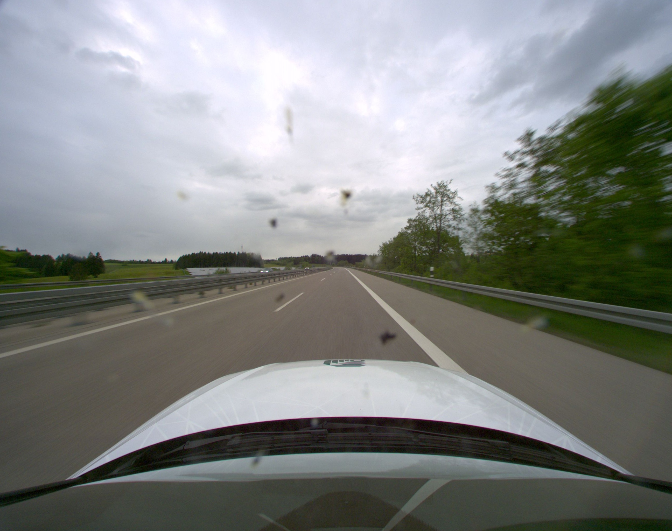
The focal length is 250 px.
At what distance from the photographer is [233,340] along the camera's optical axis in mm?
5231

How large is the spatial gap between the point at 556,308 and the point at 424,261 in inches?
1334

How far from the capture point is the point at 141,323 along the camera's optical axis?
6.94 meters

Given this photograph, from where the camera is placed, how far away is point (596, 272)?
9666 mm

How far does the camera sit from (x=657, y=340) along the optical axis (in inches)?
188

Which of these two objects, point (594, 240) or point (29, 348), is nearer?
point (29, 348)

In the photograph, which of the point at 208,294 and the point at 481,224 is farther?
the point at 481,224

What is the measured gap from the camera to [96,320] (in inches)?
295

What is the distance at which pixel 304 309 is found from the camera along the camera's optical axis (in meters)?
8.79

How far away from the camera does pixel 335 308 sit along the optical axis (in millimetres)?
8966

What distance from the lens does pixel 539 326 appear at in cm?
616

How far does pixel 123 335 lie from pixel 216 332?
81.2 inches

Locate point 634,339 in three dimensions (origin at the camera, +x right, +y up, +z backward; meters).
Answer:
(5.88, -1.48, -5.03)

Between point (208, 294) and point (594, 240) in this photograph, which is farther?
point (208, 294)

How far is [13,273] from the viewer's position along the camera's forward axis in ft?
77.1

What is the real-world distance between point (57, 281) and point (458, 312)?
2832cm

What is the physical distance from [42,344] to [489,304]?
12355 millimetres

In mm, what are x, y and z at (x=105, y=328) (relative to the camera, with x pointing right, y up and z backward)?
(-5977, -1612, -6393)

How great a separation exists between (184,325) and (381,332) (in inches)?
201

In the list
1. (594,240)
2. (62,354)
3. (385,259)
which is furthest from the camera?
(385,259)

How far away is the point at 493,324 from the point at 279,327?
5.44m

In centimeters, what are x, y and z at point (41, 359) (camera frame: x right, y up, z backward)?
(-501, -158, -422)

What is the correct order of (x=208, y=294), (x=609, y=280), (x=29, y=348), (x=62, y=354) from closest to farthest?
(x=62, y=354), (x=29, y=348), (x=609, y=280), (x=208, y=294)
